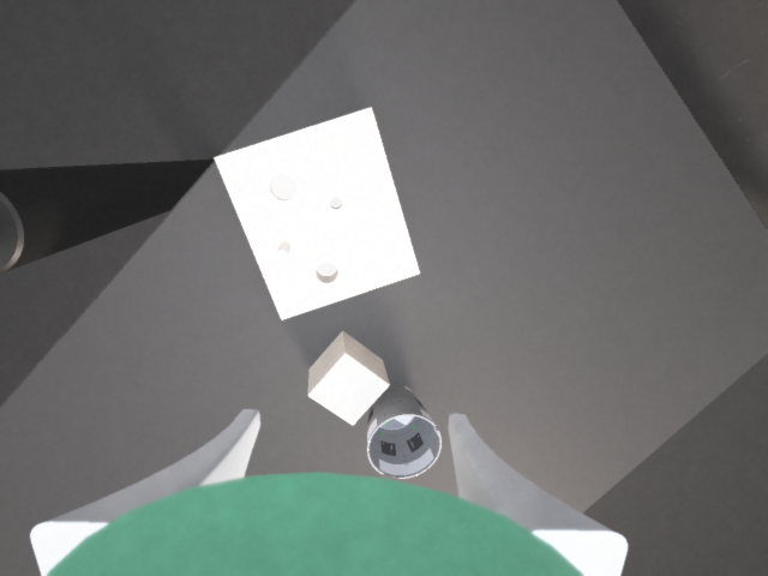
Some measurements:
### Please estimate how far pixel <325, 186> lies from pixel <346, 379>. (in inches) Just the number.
7.0

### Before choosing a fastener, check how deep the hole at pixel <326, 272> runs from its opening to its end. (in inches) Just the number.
1.0

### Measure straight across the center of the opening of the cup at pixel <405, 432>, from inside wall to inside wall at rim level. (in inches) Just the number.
2.7

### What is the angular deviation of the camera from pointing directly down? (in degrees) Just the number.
19

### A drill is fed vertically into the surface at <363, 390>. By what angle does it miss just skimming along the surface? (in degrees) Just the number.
90

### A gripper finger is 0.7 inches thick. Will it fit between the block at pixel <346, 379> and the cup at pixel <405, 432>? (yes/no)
no

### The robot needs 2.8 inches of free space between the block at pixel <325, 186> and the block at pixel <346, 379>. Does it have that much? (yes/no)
no

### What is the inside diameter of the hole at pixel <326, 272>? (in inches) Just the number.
0.8

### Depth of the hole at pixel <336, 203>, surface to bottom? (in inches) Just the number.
0.6

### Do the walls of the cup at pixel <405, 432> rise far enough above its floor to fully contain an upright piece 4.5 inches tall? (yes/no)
no

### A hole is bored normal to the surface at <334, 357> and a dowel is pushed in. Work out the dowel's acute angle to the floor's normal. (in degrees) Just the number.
89

